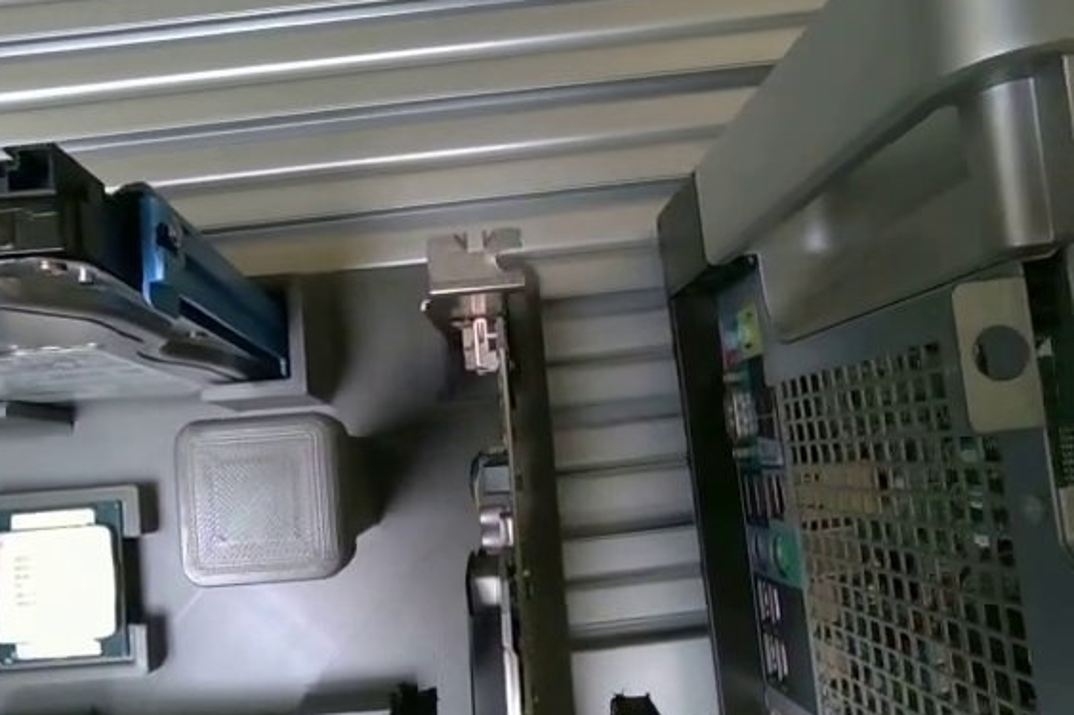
[request] Is the grey drive farther from the left or right edge of the photo?
[reply] Right
[request] Would the left-right distance between the grey drive and the square grey block at (262,498) start shrinking if the grey drive rolled toward the left of the picture?
[reply] No
[request] Which would a lidar pulse from the camera bounce back from later: the processor chip at (52,578) or the grey drive?
[reply] The processor chip
[request] Viewing this image upside down (turned, not mirrored), which side of the gpu is the square grey block at (262,498) on, left or right?
[reply] Right
[request] With equal real widths, which would appear narrower in the image: the processor chip at (52,578) or the grey drive?
[reply] The processor chip
[request] Should someone behind the camera, looking the same way, grab the processor chip at (52,578) with their right or left hand if they want to reach across their body?
[reply] Right
